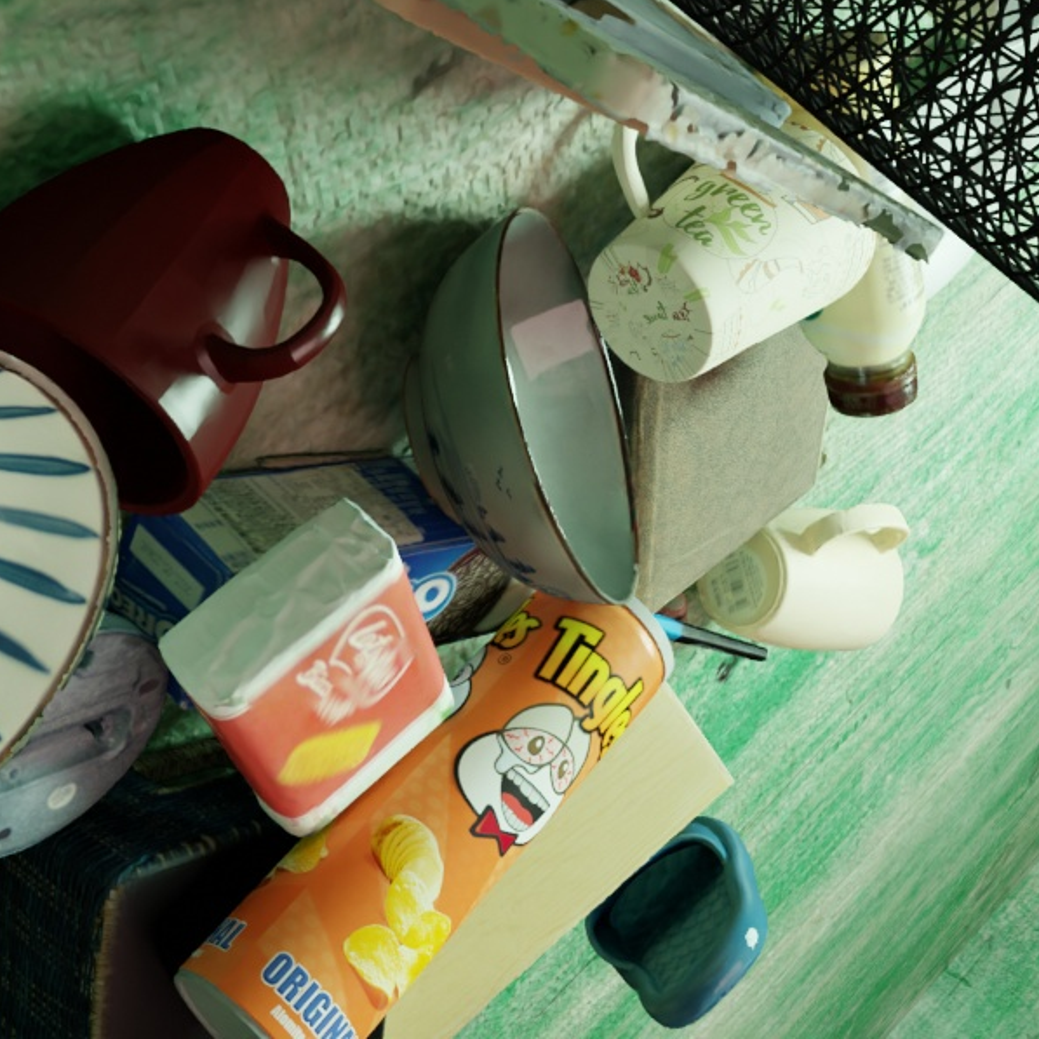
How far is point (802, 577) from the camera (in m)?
0.85
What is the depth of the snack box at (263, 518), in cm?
60.7
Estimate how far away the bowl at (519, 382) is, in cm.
57.9
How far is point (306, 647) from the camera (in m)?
0.51
